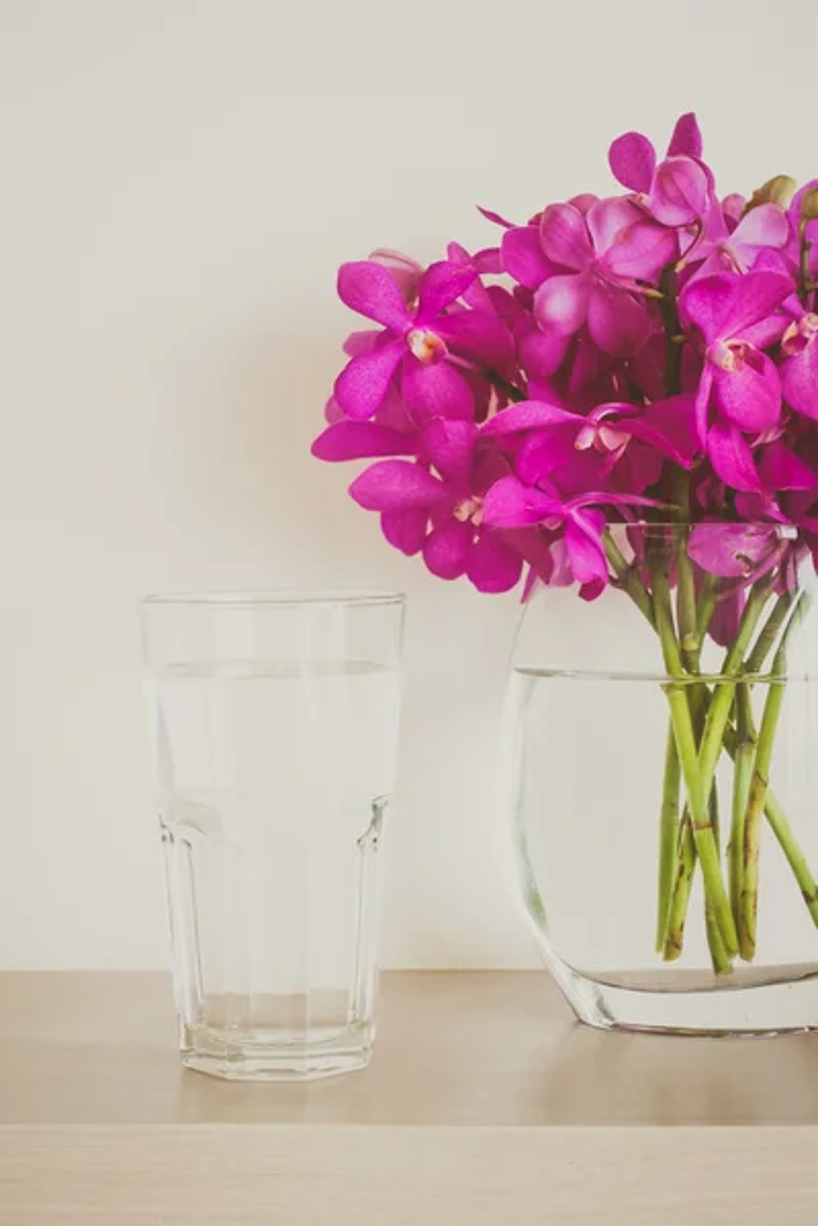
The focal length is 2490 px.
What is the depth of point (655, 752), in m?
0.753
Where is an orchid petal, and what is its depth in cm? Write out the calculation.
Location: (733, 301)
Opposite edges: (682, 313), (790, 287)
Size in pixels = √((790 - 682)² + (313 - 287)²) = 111 px
Real size ≈ 3.2 cm
Distance from the camera = focal length × real size / size in pixels = 2490 × 3.2 / 111 = 71.8 cm
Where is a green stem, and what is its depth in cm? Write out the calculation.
Location: (690, 759)
Opposite edges: (657, 558), (731, 955)
Size in pixels = √((731 - 657)² + (955 - 558)²) = 404 px
Real size ≈ 12.1 cm
Distance from the camera = focal length × real size / size in pixels = 2490 × 12.1 / 404 = 74.6 cm
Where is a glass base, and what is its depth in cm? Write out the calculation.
Location: (275, 1053)
Opposite edges: (183, 1053), (371, 1055)
Size in pixels = √((371 - 183)² + (1055 - 1053)²) = 188 px
Real size ≈ 5.6 cm
Distance from the camera = focal length × real size / size in pixels = 2490 × 5.6 / 188 = 74.2 cm
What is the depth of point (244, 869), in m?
0.742
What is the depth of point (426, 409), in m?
0.753
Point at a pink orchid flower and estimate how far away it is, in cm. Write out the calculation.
Location: (737, 366)
Opposite edges: (735, 487), (737, 274)
Size in pixels = √((737 - 735)² + (487 - 274)²) = 213 px
Real size ≈ 6.1 cm
Distance from the camera = focal length × real size / size in pixels = 2490 × 6.1 / 213 = 71.3 cm
